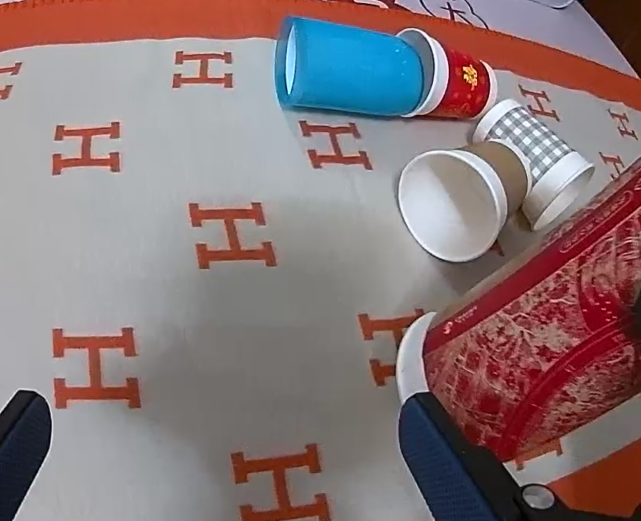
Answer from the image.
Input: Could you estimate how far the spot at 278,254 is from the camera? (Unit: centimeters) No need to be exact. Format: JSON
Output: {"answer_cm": 28}
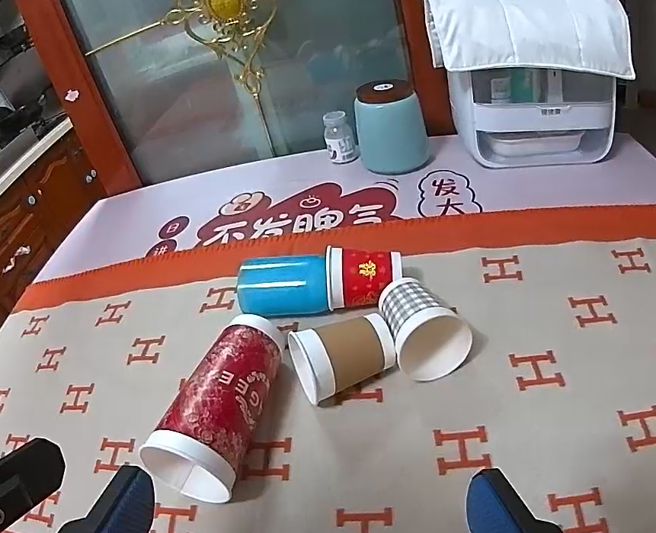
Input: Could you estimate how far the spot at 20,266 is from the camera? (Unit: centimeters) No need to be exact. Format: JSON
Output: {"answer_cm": 153}
